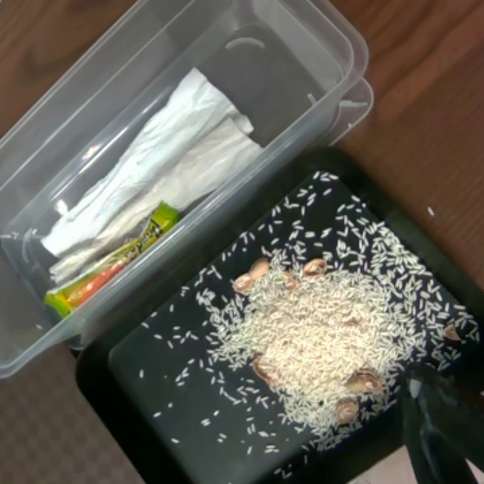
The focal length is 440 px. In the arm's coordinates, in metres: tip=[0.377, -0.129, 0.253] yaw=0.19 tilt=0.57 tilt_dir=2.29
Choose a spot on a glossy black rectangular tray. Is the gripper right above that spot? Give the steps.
Glossy black rectangular tray: at (176, 449)
Where the gripper would land: (281, 303)
Gap right in the picture ~ -0.085 m
Gap up in the picture ~ -0.124 m
Picture right, in the arm's axes = (cos(yaw), sin(yaw)) = (cos(0.19), sin(0.19)) = (0.982, 0.189)
Picture up, in the arm's axes = (-sin(yaw), cos(yaw)) = (-0.189, 0.982)
Move = gap right * picture right + gap up * picture up = -0.085 * (0.982, 0.189) + (-0.124) * (-0.189, 0.982) = (-0.060, -0.138) m
Target = tip + move = (0.377, -0.129) + (-0.060, -0.138) = (0.317, -0.267) m
Length of the move = sqrt((-0.060)**2 + (-0.138)**2) = 0.150 m
Lined up (within 0.02 m)? 0.150 >= 0.02, so no
